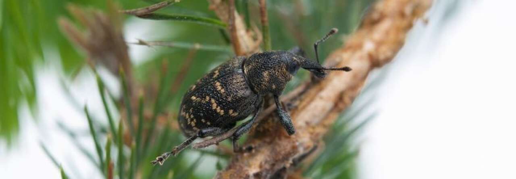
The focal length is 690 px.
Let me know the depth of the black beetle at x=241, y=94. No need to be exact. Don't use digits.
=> Three inches.
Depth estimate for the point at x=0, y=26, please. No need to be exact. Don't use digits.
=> Three inches.
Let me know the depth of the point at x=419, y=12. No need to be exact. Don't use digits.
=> Three inches.
